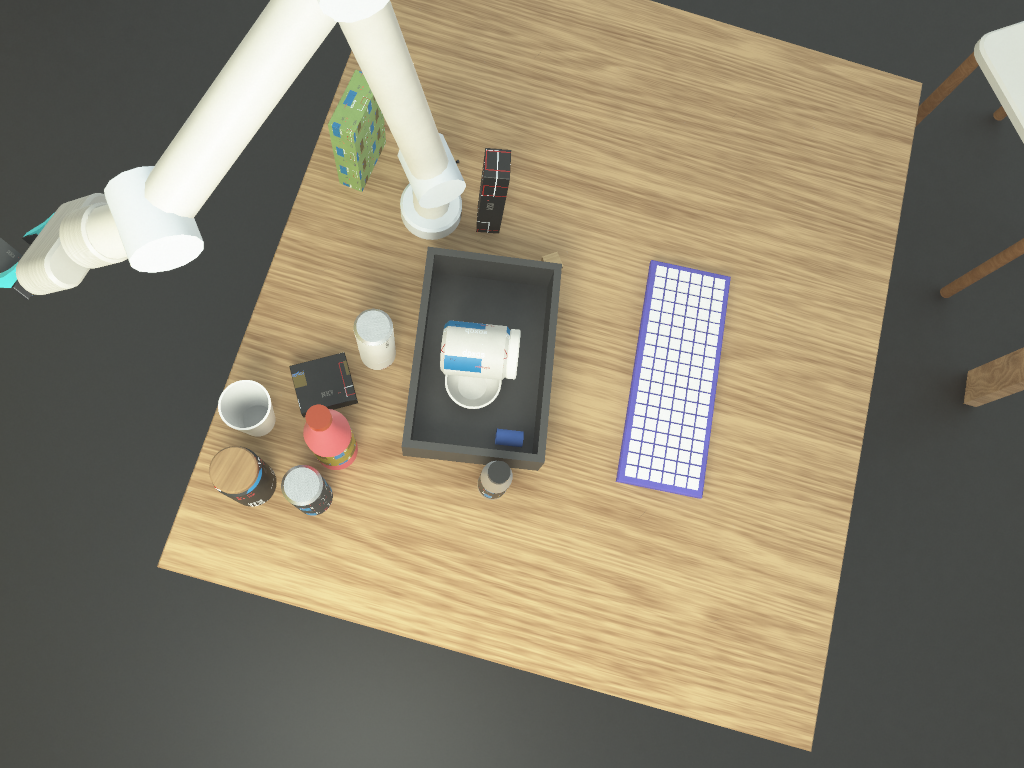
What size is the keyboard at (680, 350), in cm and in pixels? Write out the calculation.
Physical size ~ 35.3 cm
Endpoints: (659, 489), (693, 269)
Size in the image = sqrt((693 - 659)**2 + (489 - 269)**2) = 223 px
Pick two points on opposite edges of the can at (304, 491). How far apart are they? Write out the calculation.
Physical size ~ 5.0 cm
Endpoints: (292, 504), (321, 476)
Size in the image = sqrt((321 - 292)**2 + (504 - 476)**2) = 40 px
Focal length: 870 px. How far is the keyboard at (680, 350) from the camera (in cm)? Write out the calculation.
Depth = focal length * physical size / size in the image = 870 * 35.3 / 223 = 137.7 cm
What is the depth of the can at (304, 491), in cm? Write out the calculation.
Depth = focal length * physical size / size in the image = 870 * 5.0 / 40 = 108.8 cm
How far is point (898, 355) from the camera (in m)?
2.061
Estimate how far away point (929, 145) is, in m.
2.213
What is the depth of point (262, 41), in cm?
78.2
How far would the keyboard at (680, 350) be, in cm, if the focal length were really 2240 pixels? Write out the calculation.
Depth = focal length * physical size / size in the image = 2240 * 35.3 / 223 = 354.6 cm
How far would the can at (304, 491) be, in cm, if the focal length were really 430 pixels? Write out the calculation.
Depth = focal length * physical size / size in the image = 430 * 5.0 / 40 = 53.8 cm
